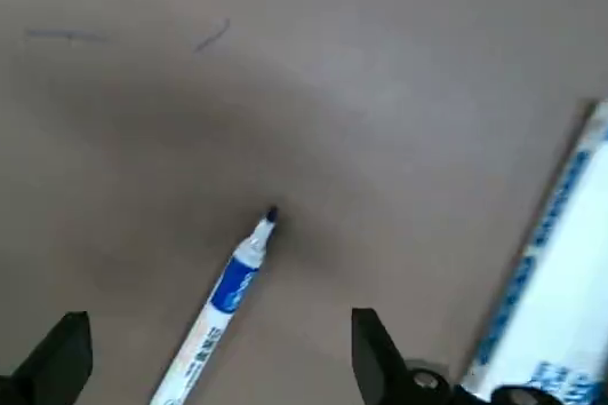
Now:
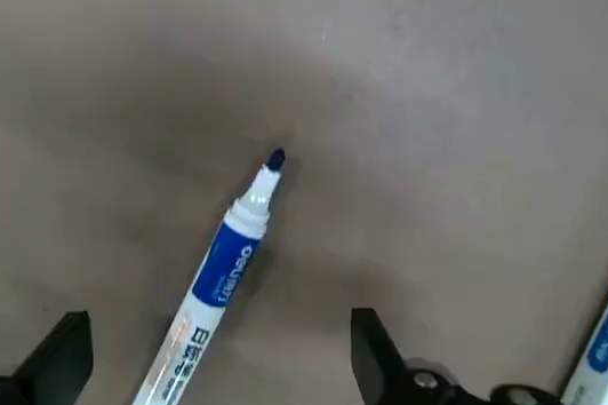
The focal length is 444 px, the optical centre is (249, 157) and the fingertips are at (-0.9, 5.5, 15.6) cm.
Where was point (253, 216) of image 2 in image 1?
[254, 252]
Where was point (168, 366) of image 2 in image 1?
[190, 354]
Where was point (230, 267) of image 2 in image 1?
[237, 286]
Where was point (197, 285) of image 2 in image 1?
[213, 297]
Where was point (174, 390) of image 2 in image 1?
[194, 370]
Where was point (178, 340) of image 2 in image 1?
[198, 335]
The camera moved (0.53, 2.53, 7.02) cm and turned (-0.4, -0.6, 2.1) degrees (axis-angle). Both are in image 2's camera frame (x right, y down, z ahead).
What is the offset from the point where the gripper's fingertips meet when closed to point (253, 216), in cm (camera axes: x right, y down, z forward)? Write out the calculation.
Same point in image 1: (254, 252)
Lens distortion: small
With the camera's turn undone = (254, 252) rotated by (0.4, 0.6, -2.1) degrees = (262, 248)
Parallax in y = 248 - 216 = 32 px
Pixels from centre = 248 - 157 = 91 px
Depth = (focal length * move down - pixels from centre * move ahead) / parallax = (444 * 2.53 - 91 * 7.02) / 32 = (1123.32 - 638.82) / 32 = 484.5 / 32 = 15.1 cm
Right of the camera = (x - centre x) * depth / focal length = (253 - 249) * 15.1 / 444 = 0.1 cm
Down from the camera = (y - centre y) * depth / focal length = (216 - 157) * 15.1 / 444 = 2.0 cm
Offset = (right, down, depth) - fingertips = (0.1, 2.0, 15.1) - (-0.9, 5.5, 15.6) = (1.0, -3.5, -0.5) cm
Would the fingertips close on that exact spot? no
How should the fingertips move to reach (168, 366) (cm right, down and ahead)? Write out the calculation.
Same point in image 1: (190, 354)
Lens distortion: small
With the camera's turn undone = (190, 354) rotated by (0.4, 0.6, -2.1) degrees = (202, 352)
Parallax in x = 202 - 168 = 34 px
Pixels from centre = 202 - 249 = -47 px
Depth = (focal length * move right - pixels from centre * move ahead) / parallax = (444 * 0.53 - (-47) * 7.02) / 34 = (235.32 - (-329.94)) / 34 = 565.26 / 34 = 16.6 cm
Right of the camera = (x - centre x) * depth / focal length = (168 - 249) * 16.6 / 444 = -3.0 cm
Down from the camera = (y - centre y) * depth / focal length = (366 - 157) * 16.6 / 444 = 7.8 cm
Offset = (right, down, depth) - fingertips = (-3.0, 7.8, 16.6) - (-0.9, 5.5, 15.6) = (-2.1, 2.3, 1.0) cm
Would the fingertips close on that exact spot? no
